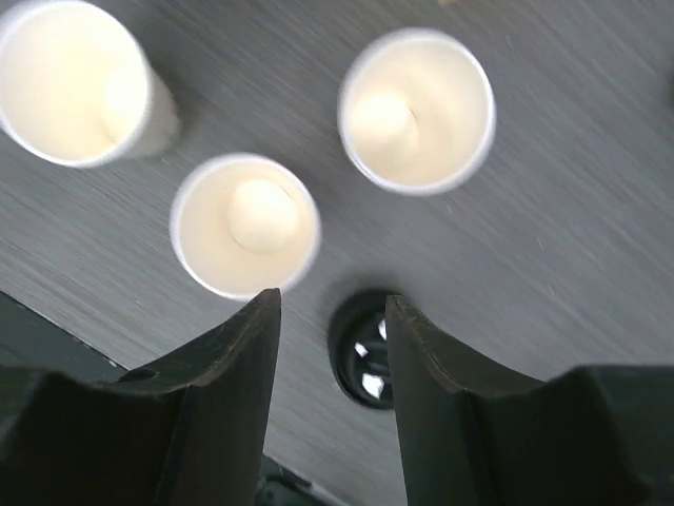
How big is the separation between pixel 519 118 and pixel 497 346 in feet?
0.70

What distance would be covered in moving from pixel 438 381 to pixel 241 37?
344mm

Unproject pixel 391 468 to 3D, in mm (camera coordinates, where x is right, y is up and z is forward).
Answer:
(53, -216, 409)

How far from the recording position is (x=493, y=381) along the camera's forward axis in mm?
70

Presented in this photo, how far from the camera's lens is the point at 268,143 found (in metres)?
0.35

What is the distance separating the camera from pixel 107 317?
35.9 cm

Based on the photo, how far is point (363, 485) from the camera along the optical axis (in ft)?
1.34

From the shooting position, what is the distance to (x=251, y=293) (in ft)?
0.83

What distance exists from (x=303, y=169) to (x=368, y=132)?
0.209 ft

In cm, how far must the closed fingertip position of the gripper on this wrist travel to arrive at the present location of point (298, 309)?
23.0

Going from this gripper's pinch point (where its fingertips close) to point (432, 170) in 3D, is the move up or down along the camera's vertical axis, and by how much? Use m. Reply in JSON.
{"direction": "up", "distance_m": 0.070}

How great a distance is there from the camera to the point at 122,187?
1.127 ft

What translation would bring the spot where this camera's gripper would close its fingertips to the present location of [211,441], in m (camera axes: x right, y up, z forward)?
(-0.018, -0.013, -0.083)

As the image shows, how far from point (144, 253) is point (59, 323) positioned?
98mm

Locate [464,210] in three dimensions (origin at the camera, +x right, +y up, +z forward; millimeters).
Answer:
(115, 38, 374)

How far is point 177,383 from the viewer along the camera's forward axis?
0.215ft

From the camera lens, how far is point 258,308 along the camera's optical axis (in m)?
0.12

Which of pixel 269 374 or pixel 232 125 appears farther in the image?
pixel 232 125

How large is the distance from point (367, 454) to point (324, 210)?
0.798ft

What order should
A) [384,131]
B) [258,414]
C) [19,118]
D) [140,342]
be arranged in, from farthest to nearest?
[140,342]
[384,131]
[19,118]
[258,414]

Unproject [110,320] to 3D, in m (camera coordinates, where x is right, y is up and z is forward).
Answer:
(-0.201, -0.060, 0.360)

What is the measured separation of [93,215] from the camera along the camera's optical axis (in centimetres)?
34.5

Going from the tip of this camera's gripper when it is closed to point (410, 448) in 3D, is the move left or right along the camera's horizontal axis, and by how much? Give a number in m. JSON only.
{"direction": "right", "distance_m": 0.019}

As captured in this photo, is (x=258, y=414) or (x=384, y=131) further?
(x=384, y=131)

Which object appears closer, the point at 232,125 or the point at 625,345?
the point at 232,125

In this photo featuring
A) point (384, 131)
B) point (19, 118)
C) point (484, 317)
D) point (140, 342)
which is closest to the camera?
point (19, 118)

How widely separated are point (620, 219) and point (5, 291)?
1.833ft
